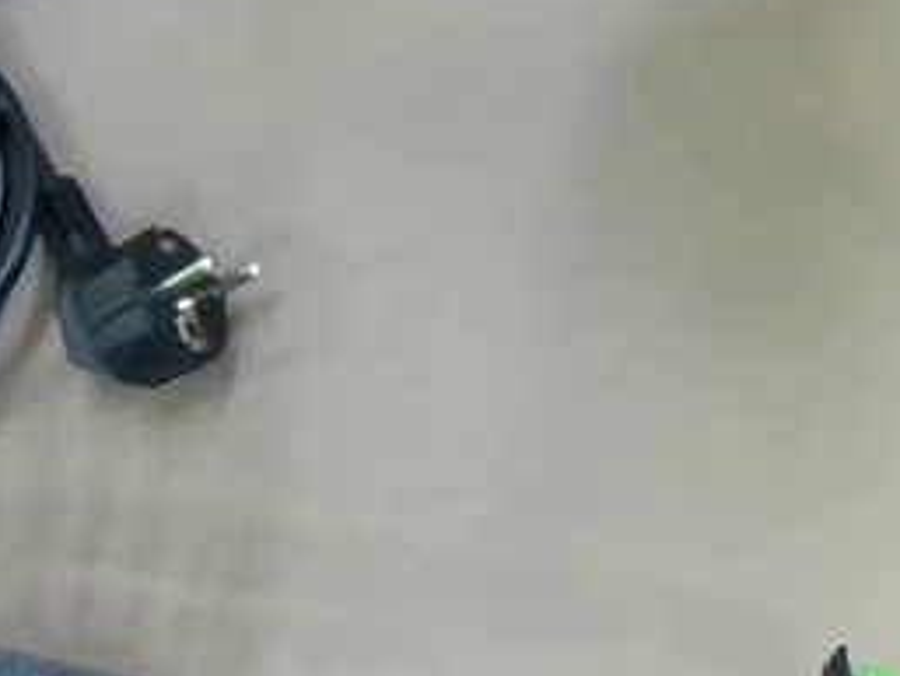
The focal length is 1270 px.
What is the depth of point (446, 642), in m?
0.327
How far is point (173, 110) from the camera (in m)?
0.331
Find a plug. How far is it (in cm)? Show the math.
Location: (141, 299)
Edge pixels: (92, 368), (158, 229)
Size in the image = sqrt((158 - 92)**2 + (368 - 229)**2) = 154 px
True size ~ 3.8 cm
Distance = focal length * true size / size in the image = 1270 * 3.8 / 154 = 31.3 cm
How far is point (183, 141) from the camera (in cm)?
33.1
